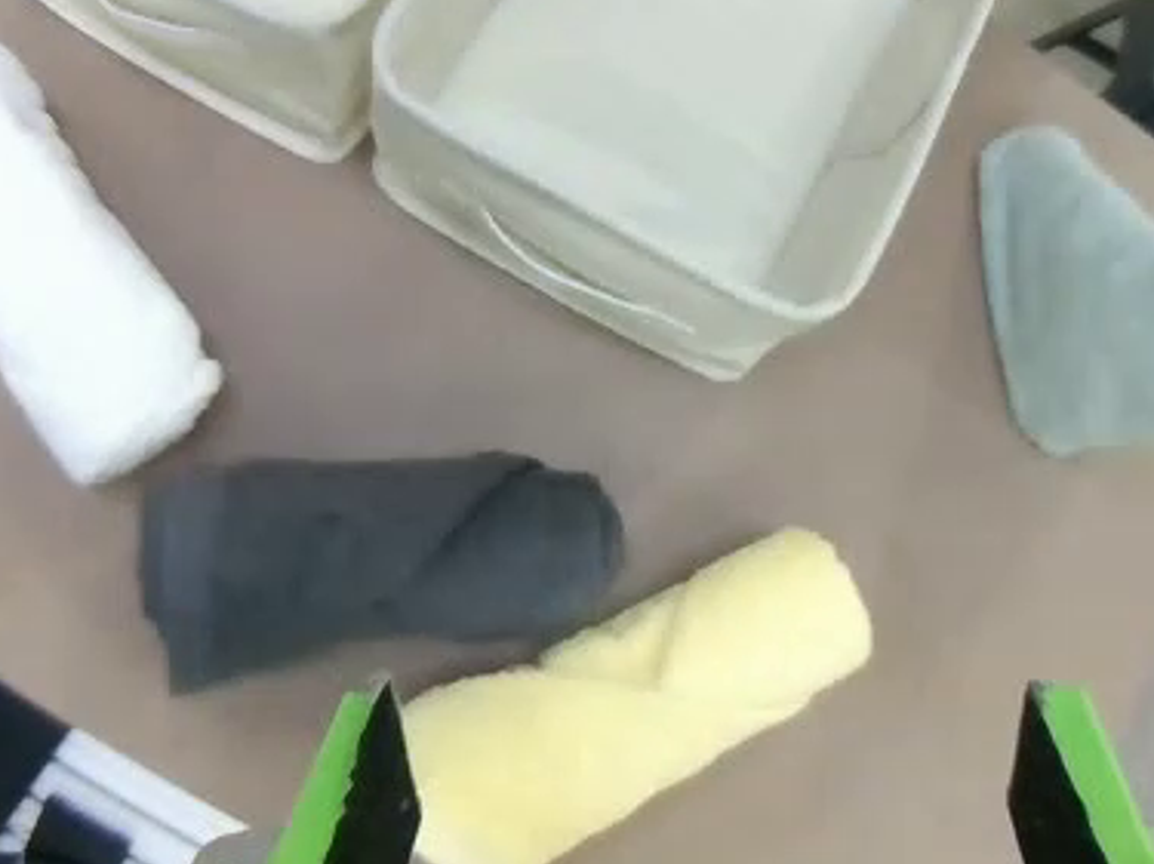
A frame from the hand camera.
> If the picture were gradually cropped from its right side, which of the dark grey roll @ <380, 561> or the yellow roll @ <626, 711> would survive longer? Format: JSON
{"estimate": "the dark grey roll"}
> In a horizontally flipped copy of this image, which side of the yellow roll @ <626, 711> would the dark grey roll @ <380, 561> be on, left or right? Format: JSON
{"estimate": "right"}
